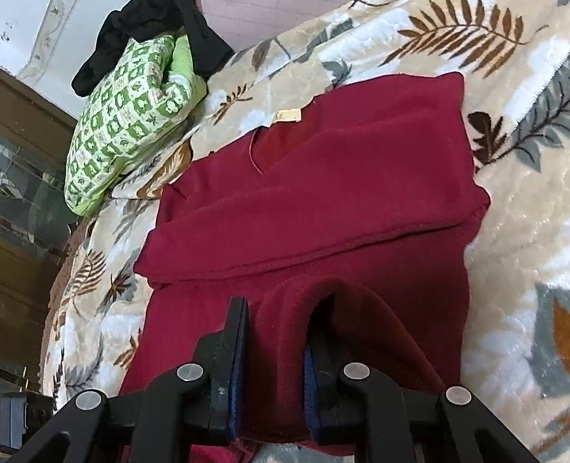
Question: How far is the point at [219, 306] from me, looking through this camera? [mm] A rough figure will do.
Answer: 312 millimetres

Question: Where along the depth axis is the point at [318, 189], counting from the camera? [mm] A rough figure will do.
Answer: 275 millimetres

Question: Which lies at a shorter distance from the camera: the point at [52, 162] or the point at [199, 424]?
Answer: The point at [199, 424]

